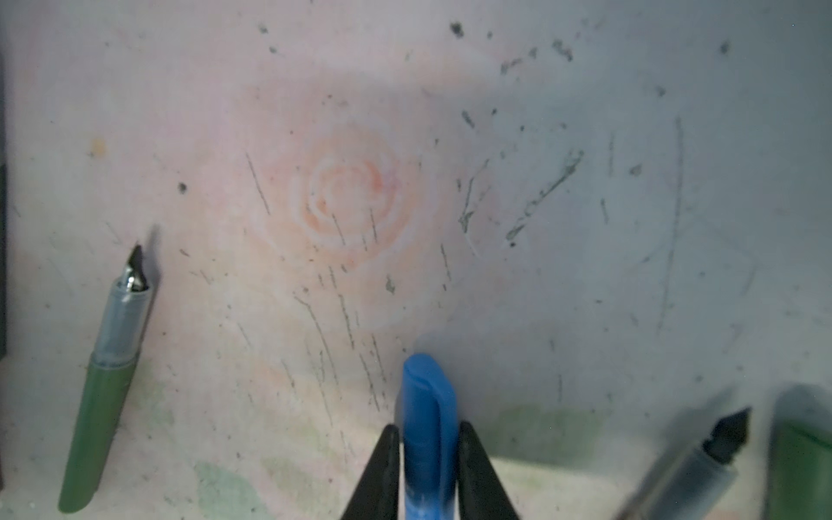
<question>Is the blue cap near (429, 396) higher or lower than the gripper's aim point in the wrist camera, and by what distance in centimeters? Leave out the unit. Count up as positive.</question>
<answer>1.8</answer>
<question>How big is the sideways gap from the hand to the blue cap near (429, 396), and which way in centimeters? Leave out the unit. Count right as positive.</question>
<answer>0.2</answer>
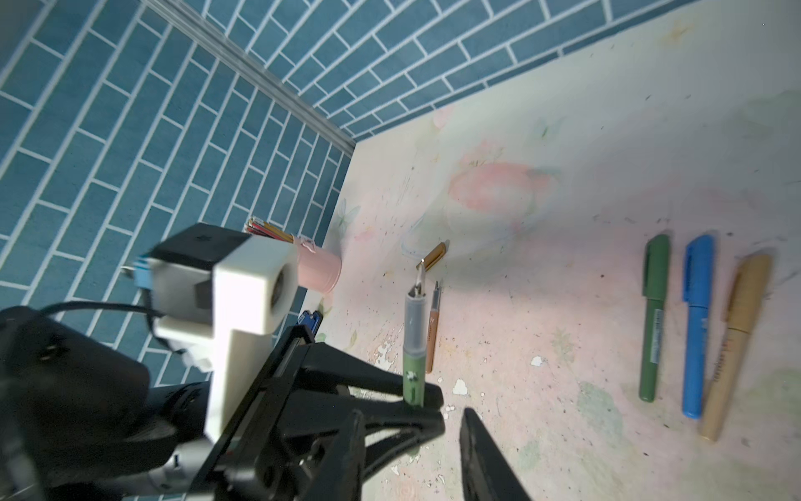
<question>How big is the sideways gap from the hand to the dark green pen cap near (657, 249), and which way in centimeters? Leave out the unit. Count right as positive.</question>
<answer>22.8</answer>
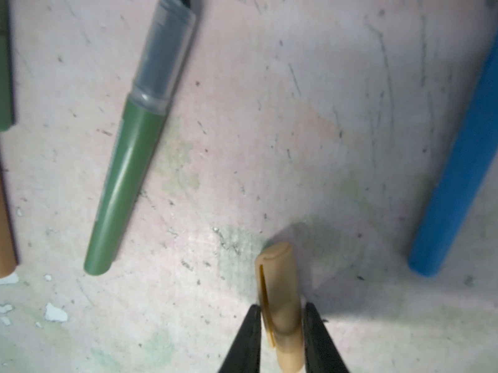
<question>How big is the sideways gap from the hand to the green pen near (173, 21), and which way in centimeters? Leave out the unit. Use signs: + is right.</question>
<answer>-3.2</answer>
